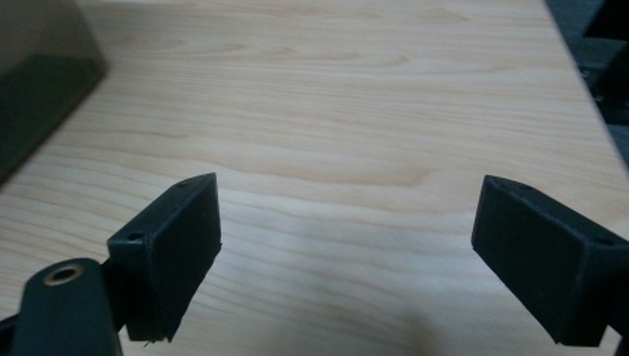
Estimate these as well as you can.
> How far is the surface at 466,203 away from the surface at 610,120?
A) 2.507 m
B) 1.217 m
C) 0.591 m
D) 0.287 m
B
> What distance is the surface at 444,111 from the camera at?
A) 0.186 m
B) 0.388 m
A
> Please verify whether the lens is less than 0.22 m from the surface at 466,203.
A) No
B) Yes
B
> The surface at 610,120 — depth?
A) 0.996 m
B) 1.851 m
A
